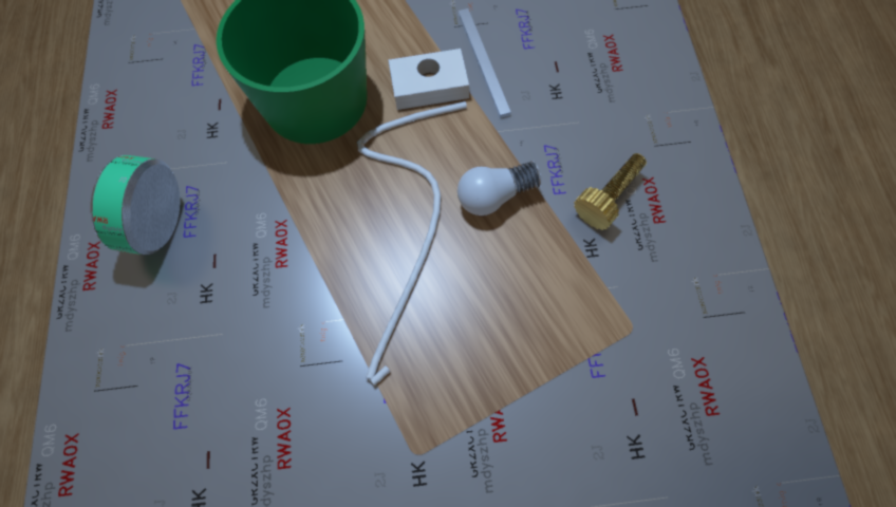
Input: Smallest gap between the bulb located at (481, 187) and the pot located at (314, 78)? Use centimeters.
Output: 13 centimeters
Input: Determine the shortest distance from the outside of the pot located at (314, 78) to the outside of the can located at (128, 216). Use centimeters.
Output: 9 centimeters
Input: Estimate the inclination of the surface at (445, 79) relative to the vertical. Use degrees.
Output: 90 deg
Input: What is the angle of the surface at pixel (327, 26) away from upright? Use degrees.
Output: 7 deg
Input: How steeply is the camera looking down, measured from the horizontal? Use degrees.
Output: 67 deg
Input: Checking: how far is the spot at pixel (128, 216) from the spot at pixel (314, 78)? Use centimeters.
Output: 24 centimeters
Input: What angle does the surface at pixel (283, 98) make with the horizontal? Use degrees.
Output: 84 deg
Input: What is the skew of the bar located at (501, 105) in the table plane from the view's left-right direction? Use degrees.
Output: 73 deg
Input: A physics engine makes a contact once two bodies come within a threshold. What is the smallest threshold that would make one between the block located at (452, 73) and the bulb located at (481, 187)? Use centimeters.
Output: 10 centimeters
